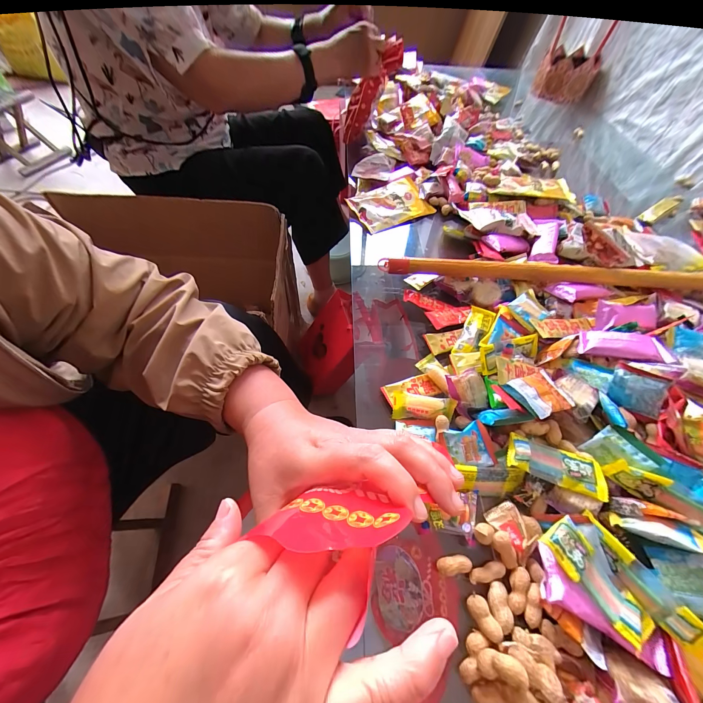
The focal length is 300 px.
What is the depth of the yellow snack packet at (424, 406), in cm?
35.6
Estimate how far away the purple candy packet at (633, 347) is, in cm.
36.5
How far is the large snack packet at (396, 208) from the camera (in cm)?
58.4
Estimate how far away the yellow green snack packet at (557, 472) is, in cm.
29.8
